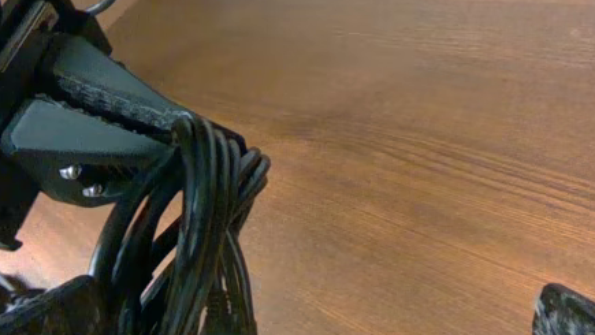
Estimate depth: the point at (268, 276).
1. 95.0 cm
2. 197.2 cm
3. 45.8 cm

3

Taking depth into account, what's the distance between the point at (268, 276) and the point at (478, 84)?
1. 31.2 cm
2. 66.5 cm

1

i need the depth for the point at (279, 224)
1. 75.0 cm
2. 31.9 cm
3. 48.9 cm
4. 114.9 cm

3

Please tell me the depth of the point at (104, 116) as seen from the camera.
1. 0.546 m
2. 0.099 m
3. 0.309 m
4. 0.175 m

4

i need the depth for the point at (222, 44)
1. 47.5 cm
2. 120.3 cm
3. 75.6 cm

3

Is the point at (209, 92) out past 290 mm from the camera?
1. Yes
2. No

1

